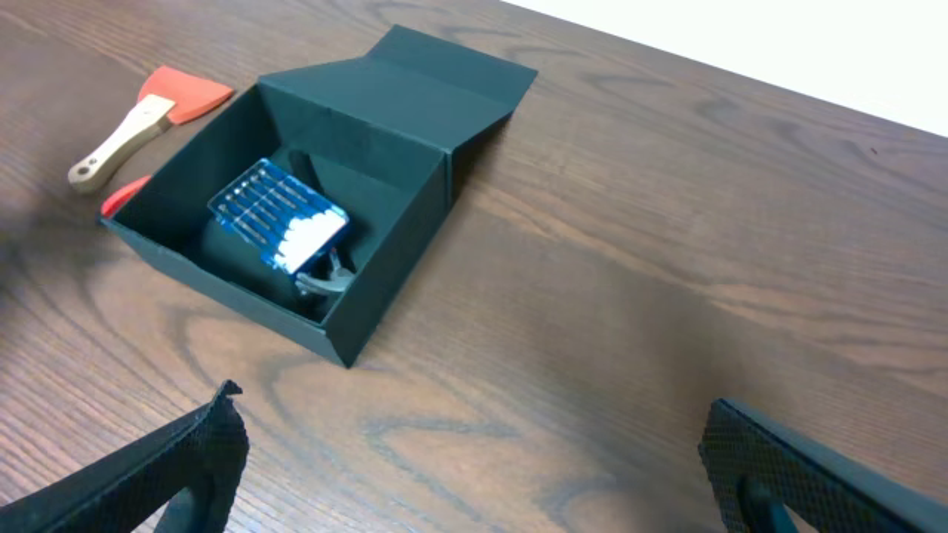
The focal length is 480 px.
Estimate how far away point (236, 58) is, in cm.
57.4
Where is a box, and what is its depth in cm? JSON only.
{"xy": [379, 116], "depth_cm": 43.1}
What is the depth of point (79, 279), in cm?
41.5
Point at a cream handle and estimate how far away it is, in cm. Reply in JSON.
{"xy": [145, 123], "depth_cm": 49.0}
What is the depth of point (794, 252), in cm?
46.1
